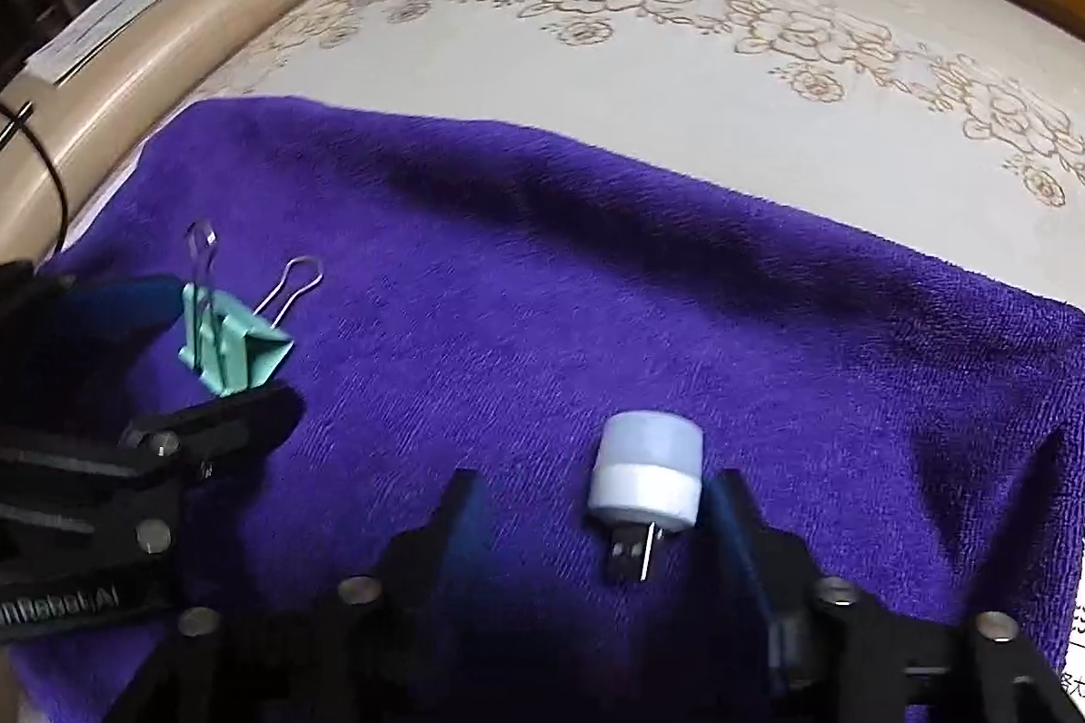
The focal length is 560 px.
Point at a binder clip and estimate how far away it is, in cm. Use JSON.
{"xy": [232, 345], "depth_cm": 13.5}
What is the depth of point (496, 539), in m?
0.122
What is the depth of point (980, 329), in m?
0.111
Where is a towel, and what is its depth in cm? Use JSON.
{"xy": [677, 286], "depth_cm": 14.6}
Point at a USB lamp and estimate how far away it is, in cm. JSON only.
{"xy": [647, 477], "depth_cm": 10.7}
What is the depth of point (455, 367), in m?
0.145
